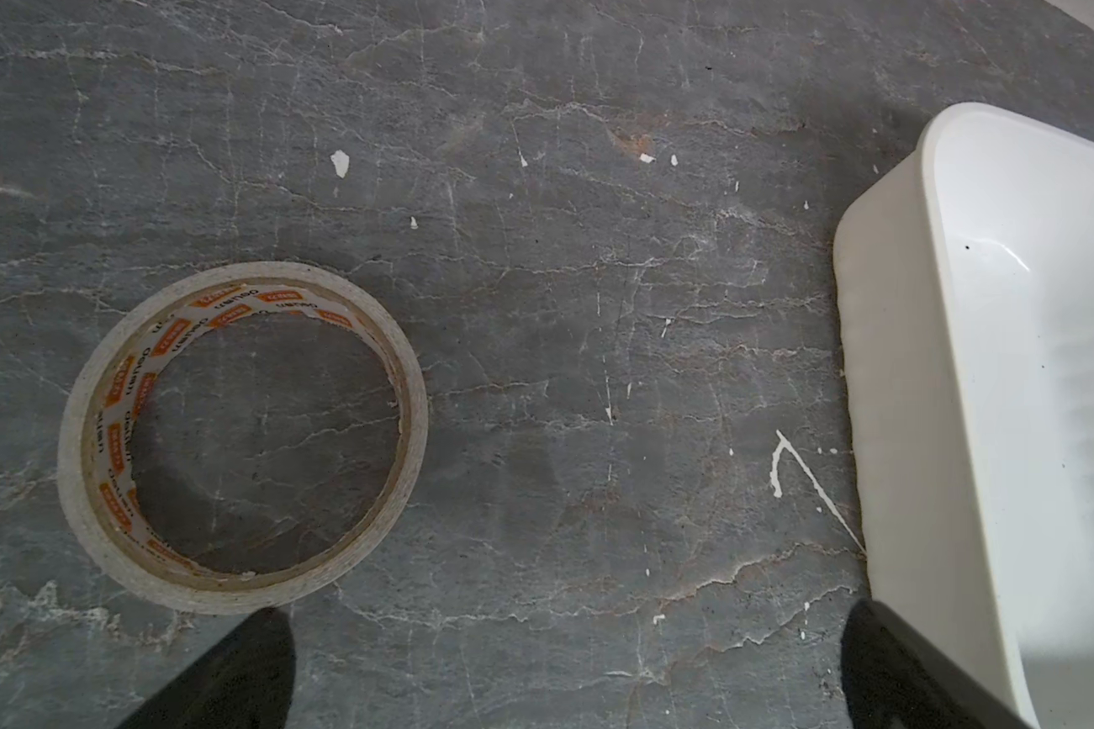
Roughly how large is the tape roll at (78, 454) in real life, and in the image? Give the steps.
Real size ≈ 9.1 cm
Opposite edges: (135, 307), (349, 569)
Apparent size = √((349 - 135)² + (569 - 307)²) = 338 px
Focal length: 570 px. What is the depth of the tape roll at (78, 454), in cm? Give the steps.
Distance from the camera = focal length × real size / apparent size = 570 × 9.1 / 338 = 15.3 cm
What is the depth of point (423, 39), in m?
0.240
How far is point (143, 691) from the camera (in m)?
0.152
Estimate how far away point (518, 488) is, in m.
0.197
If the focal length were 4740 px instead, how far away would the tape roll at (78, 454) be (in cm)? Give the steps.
Distance from the camera = focal length × real size / apparent size = 4740 × 9.1 / 338 = 127.6 cm
